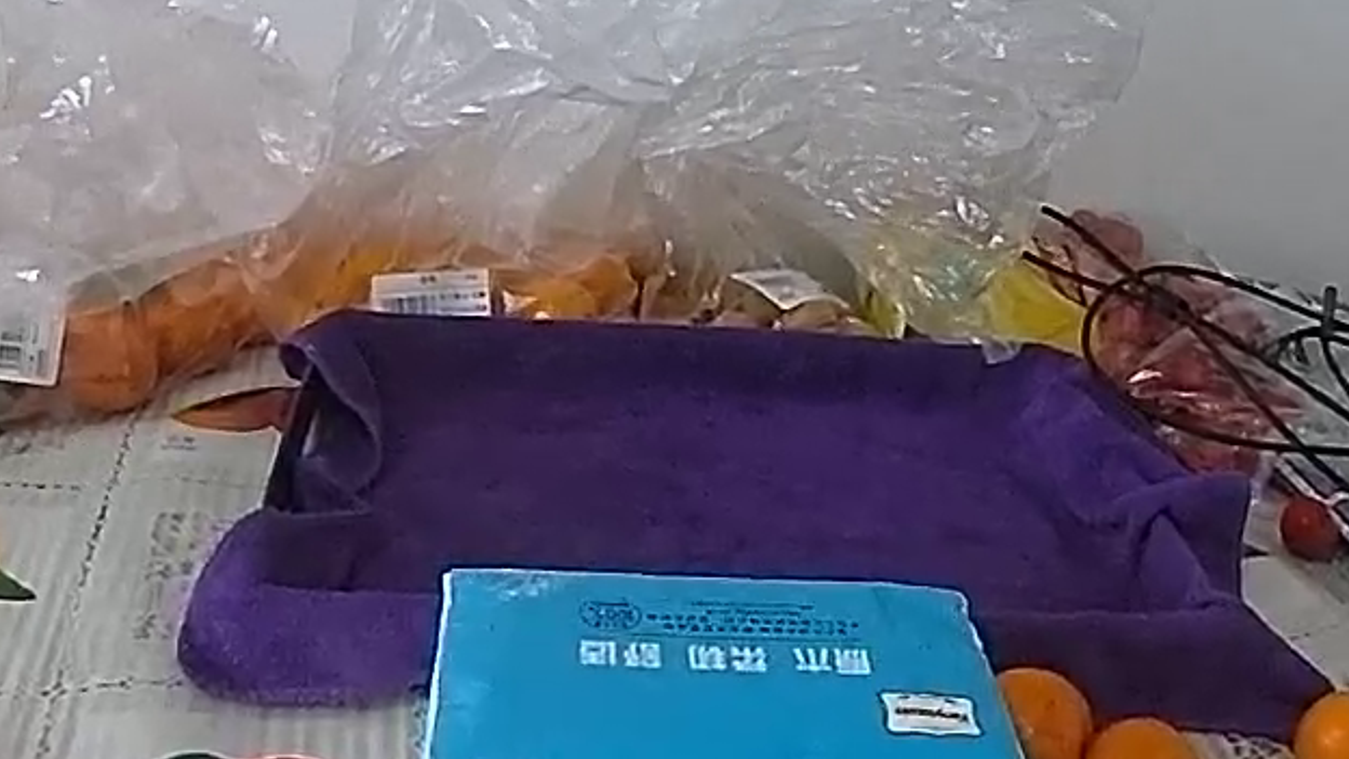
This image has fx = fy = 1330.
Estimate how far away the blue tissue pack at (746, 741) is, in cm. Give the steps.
Actual span ~ 15.6 cm
Edges: (420, 741), (1021, 741)
Apparent span = 1021 - 420 = 601 px
Distance from the camera = focal length * actual span / apparent span = 1330 * 15.6 / 601 = 34.5 cm
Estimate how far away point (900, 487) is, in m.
0.545
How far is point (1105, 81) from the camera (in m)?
0.494
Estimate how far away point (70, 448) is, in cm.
51.9
